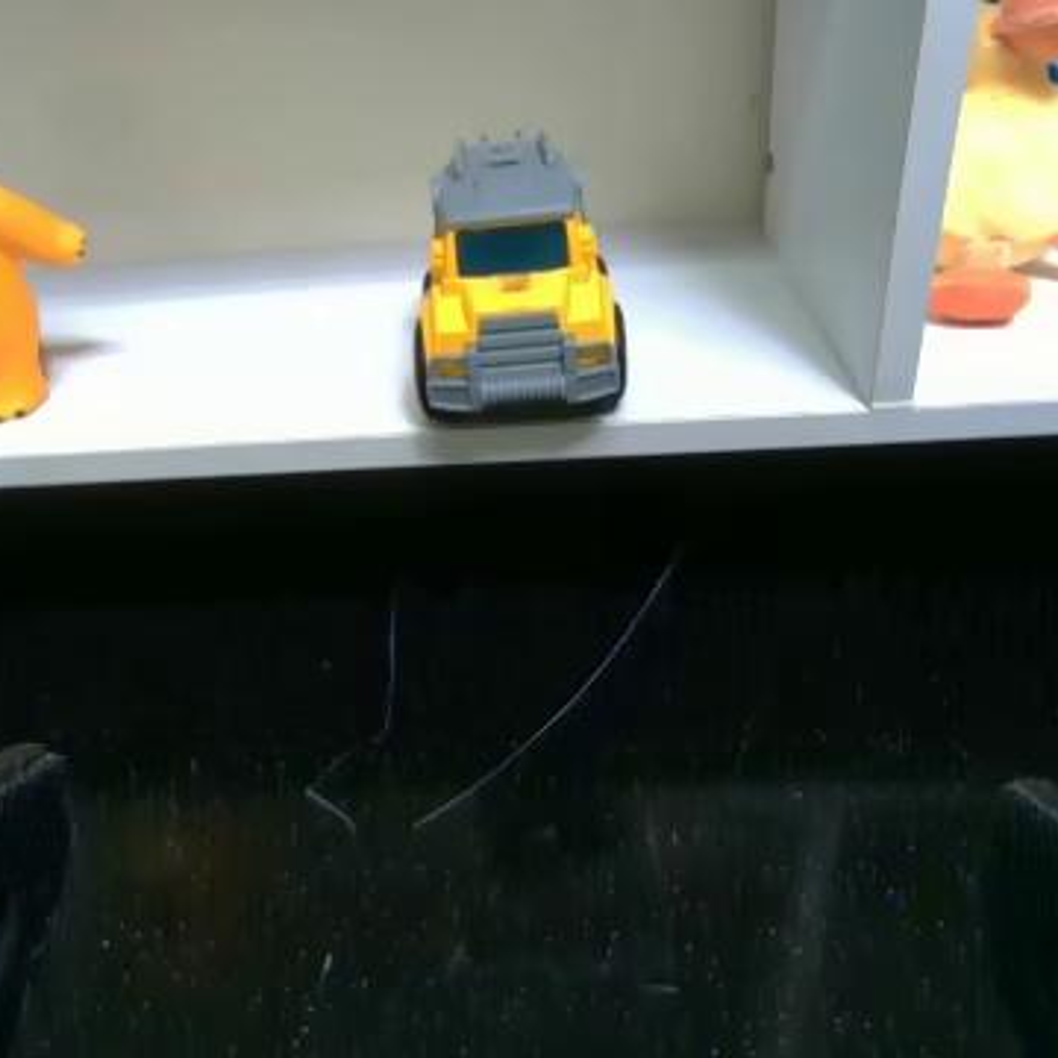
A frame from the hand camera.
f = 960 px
(1) What is the real-world size of the toy at (x=518, y=342) at its longest? Answer in inches.
Solution: 3.2
(2) How wide must the gripper open to fit around the toy at (x=518, y=342)? Answer in inches.
Solution: 2.1
(3) How much distance separates the camera from the toy at (x=518, y=342)? Answer in inches.
Solution: 10.5
